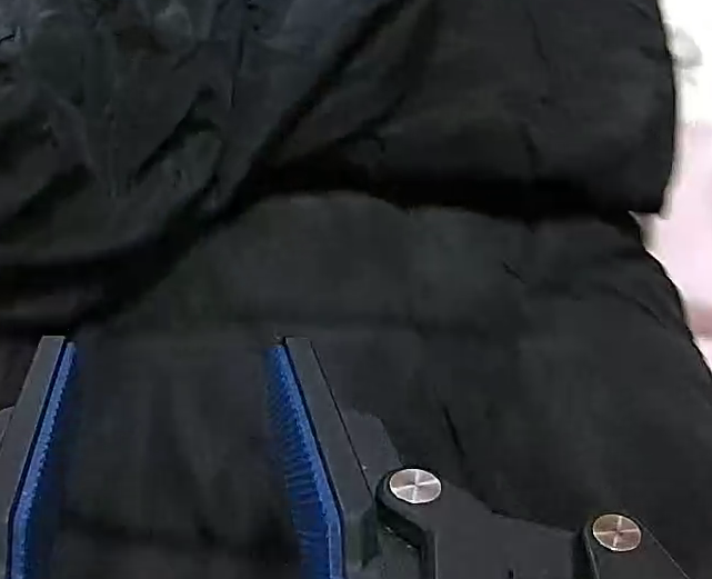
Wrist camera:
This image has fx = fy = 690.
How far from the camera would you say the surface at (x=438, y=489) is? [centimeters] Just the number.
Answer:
8.4
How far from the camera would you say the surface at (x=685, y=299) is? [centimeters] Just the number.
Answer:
26.5
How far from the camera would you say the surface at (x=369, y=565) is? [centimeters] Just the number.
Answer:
7.6
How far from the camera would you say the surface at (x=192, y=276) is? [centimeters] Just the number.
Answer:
21.1
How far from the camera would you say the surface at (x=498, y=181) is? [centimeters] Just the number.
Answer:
24.4
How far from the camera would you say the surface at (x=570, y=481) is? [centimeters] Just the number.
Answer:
18.6
